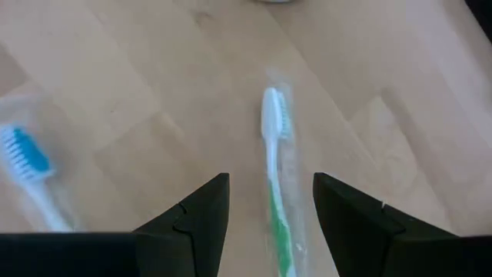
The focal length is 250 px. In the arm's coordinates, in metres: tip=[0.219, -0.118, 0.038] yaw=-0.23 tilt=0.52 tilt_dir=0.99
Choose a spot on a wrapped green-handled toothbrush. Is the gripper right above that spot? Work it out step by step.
Wrapped green-handled toothbrush: at (274, 166)
Spot straight below the gripper: (249, 178)
Offset right in the image ≈ 0.017 m
Offset up in the image ≈ 0.007 m
Image right, in the arm's axes = (cos(yaw), sin(yaw)) = (cos(-0.23), sin(-0.23)) = (0.974, -0.228)
Image up, in the arm's axes = (-sin(yaw), cos(yaw)) = (0.228, 0.974)
Move = offset right × image right + offset up × image up = 0.017 × (0.974, -0.228) + 0.007 × (0.228, 0.974) = (0.018, 0.003) m
New position = tip + move = (0.219, -0.118) + (0.018, 0.003) = (0.237, -0.115) m
Distance to move = √(0.018² + 0.003²) = 0.018 m
Lined up (within 0.02 m)? 0.018 < 0.02, so yes
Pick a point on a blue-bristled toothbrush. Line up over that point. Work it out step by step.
Blue-bristled toothbrush: at (28, 166)
Spot straight below the gripper: (249, 178)
Offset right in the image ≈ -0.114 m
Offset up in the image ≈ 0.006 m
Image right, in the arm's axes = (cos(yaw), sin(yaw)) = (cos(-0.23), sin(-0.23)) = (0.974, -0.228)
Image up, in the arm's axes = (-sin(yaw), cos(yaw)) = (0.228, 0.974)
Move = offset right × image right + offset up × image up = -0.114 × (0.974, -0.228) + 0.006 × (0.228, 0.974) = (-0.110, 0.032) m
New position = tip + move = (0.219, -0.118) + (-0.110, 0.032) = (0.109, -0.086) m
Distance to move = √((-0.110)² + 0.032²) = 0.115 m
Lined up before the move (within 0.02 m)? 0.115 ≥ 0.02, so no
